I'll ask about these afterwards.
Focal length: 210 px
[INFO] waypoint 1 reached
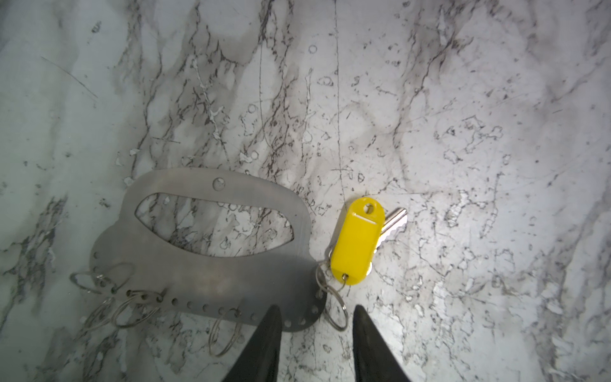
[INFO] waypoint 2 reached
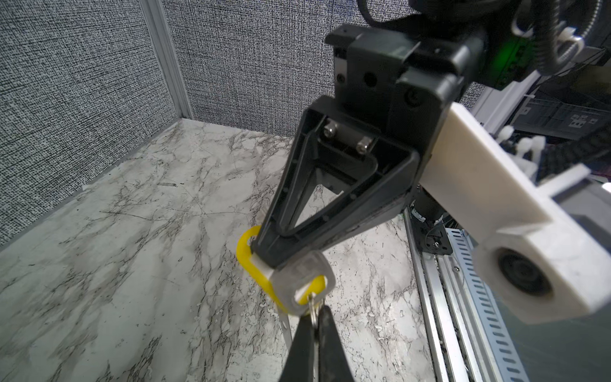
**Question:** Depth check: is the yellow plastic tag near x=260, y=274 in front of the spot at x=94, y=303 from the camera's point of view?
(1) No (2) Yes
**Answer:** (2)

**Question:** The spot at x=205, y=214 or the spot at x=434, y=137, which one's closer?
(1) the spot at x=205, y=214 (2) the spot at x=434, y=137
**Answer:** (2)

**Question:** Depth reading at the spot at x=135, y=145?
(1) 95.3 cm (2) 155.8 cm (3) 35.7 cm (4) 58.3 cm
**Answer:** (4)

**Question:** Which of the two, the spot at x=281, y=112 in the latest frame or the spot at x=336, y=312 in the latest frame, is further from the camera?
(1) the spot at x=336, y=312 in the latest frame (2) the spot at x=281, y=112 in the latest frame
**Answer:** (2)

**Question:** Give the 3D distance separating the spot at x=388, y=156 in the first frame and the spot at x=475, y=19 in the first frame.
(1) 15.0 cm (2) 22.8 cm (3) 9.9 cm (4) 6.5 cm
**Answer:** (3)

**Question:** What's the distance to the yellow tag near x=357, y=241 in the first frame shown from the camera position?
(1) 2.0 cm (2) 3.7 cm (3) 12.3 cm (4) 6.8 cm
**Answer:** (3)

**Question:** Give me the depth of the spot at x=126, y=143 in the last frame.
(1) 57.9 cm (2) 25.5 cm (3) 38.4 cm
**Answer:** (1)

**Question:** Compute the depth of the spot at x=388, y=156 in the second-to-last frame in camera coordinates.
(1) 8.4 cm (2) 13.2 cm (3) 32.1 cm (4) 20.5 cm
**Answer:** (2)

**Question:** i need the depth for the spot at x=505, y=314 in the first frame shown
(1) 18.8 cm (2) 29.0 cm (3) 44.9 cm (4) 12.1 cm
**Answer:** (4)

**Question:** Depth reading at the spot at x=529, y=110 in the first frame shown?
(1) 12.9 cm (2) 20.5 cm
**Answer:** (1)

